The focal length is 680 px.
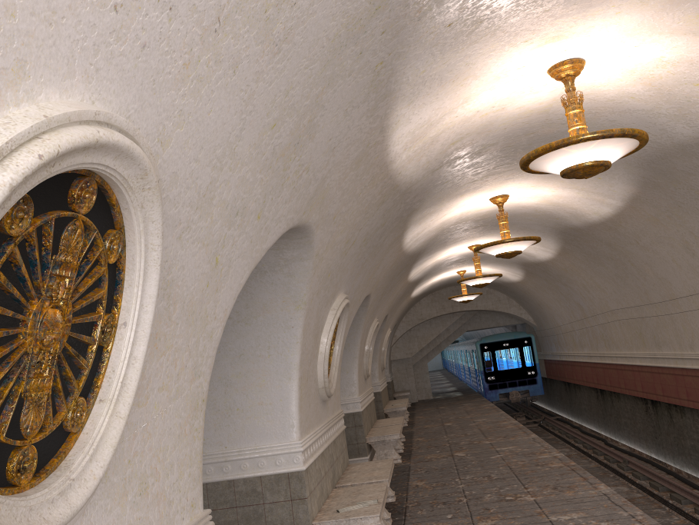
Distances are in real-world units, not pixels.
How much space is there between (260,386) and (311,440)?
0.84 metres

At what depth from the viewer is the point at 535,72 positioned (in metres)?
5.62

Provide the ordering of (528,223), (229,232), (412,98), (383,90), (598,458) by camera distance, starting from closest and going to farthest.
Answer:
(229,232) → (383,90) → (412,98) → (528,223) → (598,458)

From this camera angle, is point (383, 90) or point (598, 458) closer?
point (383, 90)

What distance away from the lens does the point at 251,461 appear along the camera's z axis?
6107mm

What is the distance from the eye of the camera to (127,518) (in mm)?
2540

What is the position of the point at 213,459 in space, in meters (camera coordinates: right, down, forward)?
(-1.23, 1.77, 6.13)

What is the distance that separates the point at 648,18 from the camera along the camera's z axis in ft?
16.0

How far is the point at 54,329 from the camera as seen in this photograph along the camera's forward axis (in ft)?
6.19

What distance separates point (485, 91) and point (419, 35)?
1.84 m

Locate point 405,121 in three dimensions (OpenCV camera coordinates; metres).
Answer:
(0.42, -1.07, 5.19)

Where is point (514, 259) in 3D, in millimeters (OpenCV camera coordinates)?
(4126, -77, 17007)

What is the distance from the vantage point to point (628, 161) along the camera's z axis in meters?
8.08

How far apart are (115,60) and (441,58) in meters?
3.00

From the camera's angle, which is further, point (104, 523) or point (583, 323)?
point (583, 323)

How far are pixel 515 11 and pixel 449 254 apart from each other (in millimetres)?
11236

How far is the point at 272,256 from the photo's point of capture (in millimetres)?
5414

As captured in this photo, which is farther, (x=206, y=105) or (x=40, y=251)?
(x=206, y=105)

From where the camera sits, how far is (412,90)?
15.4 ft

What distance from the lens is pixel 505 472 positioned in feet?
31.9

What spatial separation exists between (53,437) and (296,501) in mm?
4132

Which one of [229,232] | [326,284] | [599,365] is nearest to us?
[229,232]

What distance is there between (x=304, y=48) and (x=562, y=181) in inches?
284
